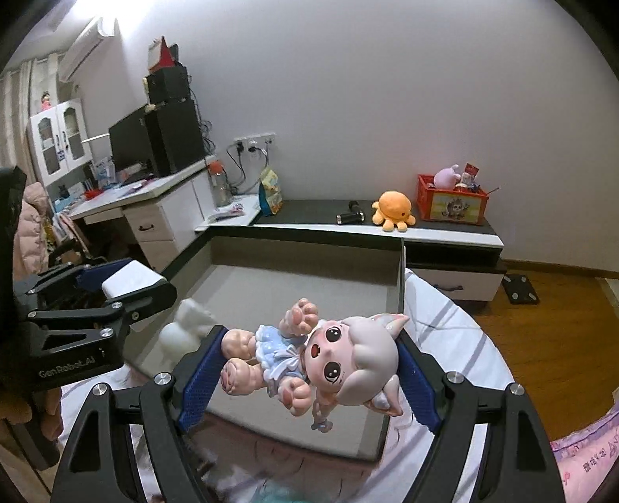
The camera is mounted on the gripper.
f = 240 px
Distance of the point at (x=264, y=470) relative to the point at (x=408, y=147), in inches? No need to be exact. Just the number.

50

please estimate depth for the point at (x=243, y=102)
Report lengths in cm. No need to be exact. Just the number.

109

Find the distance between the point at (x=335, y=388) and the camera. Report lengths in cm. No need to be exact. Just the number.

8

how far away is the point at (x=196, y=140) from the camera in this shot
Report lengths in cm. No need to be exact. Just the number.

113

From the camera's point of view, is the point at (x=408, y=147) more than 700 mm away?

yes

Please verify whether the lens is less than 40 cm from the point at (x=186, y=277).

yes

